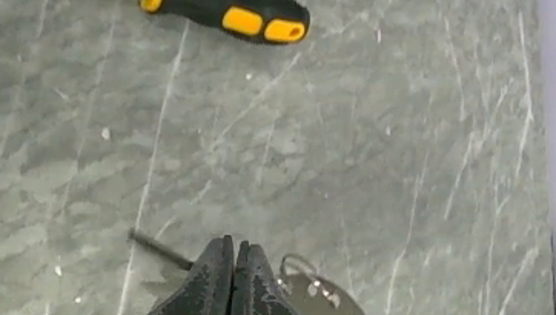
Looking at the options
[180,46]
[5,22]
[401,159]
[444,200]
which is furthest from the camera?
[444,200]

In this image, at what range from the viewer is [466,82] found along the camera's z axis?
55.4cm

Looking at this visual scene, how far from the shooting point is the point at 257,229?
387mm

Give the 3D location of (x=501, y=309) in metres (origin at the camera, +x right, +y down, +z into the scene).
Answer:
(0.199, 0.136, 0.589)

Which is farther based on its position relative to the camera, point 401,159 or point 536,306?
point 536,306

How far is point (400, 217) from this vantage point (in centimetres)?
48.6

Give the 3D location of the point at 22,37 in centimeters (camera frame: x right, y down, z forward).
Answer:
(-11.4, -5.3, 29.3)

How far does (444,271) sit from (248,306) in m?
0.452

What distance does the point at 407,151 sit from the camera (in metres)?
0.494

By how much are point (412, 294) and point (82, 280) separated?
270mm

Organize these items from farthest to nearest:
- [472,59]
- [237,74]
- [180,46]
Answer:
[472,59] > [237,74] > [180,46]

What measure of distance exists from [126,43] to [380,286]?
0.249 metres

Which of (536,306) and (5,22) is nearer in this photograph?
(5,22)

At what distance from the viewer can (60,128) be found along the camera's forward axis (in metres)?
0.305

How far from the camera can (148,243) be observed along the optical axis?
33.5 centimetres

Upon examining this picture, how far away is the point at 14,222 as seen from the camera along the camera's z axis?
0.288 meters

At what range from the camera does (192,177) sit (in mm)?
356

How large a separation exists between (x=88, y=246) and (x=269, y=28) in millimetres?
150

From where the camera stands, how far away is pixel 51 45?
30.3 centimetres

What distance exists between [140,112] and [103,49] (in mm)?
36

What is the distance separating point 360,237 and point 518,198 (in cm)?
23.2

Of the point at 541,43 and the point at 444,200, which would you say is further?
the point at 541,43

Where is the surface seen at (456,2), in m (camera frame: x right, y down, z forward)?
(0.146, -0.126, 0.546)
